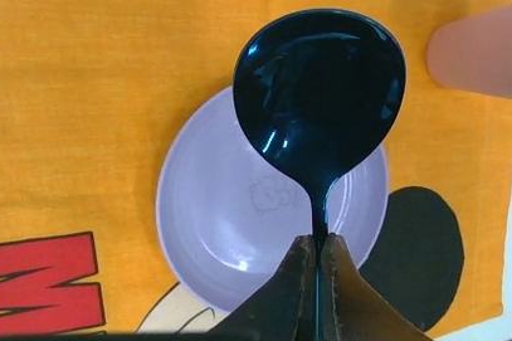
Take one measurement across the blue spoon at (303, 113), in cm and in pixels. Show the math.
True span ≈ 4.2 cm
Edges: (234, 75), (370, 151)
Apparent span = √((370 − 234)² + (151 − 75)²) = 156 px
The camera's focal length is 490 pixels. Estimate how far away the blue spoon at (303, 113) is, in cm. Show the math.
Depth = focal length × true span / apparent span = 490 × 4.2 / 156 = 13.2 cm
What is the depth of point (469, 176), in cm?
51.6
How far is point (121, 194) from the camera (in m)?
0.354
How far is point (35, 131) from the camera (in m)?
0.321
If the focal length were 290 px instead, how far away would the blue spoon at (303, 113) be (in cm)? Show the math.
Depth = focal length × true span / apparent span = 290 × 4.2 / 156 = 7.8 cm
